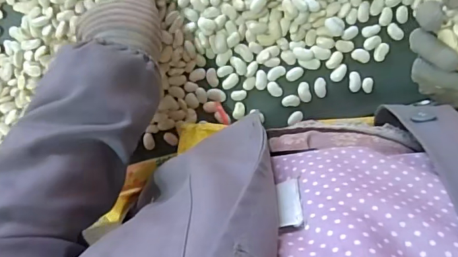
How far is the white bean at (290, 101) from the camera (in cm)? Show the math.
Edges: (281, 100), (300, 100)
Real size: about 2.2 cm
Size in pixels = 300 - 281 = 19 px
Focal length: about 430 px
Distance from the camera = focal length * real size / size in pixels = 430 * 2.2 / 19 = 49.8 cm
